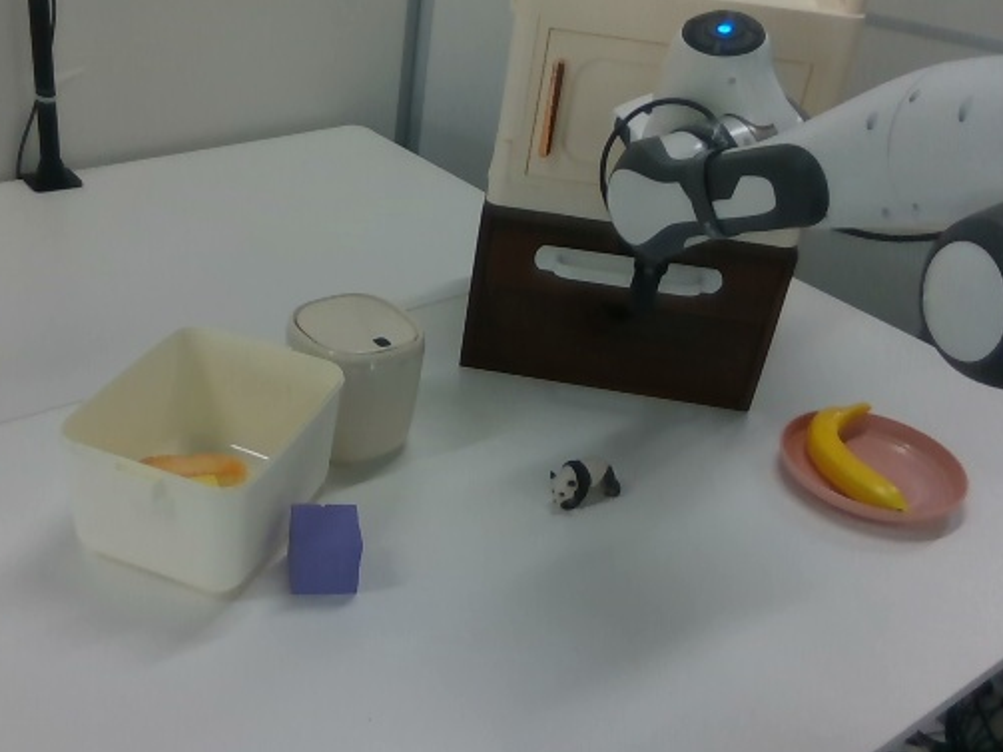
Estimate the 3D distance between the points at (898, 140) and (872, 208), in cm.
5.7
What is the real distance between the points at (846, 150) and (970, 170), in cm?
10.4
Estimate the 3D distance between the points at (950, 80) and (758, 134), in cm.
25.5
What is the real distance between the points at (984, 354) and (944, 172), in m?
0.14
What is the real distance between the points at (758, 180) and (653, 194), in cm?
12.3
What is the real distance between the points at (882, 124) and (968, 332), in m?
0.20
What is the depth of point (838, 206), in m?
0.83
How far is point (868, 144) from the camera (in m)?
0.80
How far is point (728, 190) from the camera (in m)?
0.90
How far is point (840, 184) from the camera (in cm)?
82.5
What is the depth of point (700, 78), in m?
1.02
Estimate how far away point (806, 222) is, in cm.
85.5
